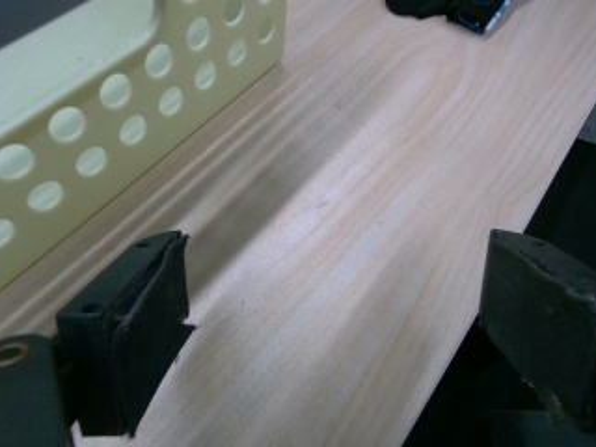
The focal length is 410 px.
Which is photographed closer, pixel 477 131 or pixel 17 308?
pixel 17 308

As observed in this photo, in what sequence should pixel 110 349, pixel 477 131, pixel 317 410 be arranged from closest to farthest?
1. pixel 110 349
2. pixel 317 410
3. pixel 477 131

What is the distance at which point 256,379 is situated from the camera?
0.110 metres

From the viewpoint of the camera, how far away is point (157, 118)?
12.6 centimetres

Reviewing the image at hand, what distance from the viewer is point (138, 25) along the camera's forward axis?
0.176 metres

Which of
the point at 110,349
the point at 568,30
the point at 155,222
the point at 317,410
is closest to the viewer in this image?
the point at 110,349

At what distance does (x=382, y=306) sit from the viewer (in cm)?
12.1

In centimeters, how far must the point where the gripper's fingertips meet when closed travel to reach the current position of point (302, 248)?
1.8

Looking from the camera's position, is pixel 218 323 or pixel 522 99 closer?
pixel 218 323

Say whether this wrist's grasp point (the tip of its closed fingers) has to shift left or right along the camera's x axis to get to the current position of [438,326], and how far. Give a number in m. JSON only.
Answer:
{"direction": "right", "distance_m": 0.030}

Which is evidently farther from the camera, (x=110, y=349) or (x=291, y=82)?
(x=291, y=82)

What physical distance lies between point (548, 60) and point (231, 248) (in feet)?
0.528

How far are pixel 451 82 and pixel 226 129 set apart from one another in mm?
95

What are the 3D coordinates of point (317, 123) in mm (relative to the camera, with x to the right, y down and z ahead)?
(7, -38, 153)

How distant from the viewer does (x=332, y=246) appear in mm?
130

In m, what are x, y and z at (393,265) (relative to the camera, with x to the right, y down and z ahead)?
(0.030, 0.013, 0.127)

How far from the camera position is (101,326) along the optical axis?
6.2cm

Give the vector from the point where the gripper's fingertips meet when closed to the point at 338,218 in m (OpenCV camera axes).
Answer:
(0.002, -0.009, 0.021)

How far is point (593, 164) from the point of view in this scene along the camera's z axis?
0.901 feet

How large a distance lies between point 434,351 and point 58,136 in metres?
0.116

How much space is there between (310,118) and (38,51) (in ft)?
0.383

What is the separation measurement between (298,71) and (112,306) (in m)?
0.129

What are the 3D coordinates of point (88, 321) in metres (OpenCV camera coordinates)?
(-0.032, 0.015, 0.062)

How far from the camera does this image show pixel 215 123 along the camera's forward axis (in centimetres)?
15.1

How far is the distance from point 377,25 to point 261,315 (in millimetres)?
141

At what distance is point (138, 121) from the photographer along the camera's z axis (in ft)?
0.396

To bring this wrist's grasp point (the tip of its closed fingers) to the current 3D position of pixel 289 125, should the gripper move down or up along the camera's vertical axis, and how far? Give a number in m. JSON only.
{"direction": "up", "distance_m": 0.044}
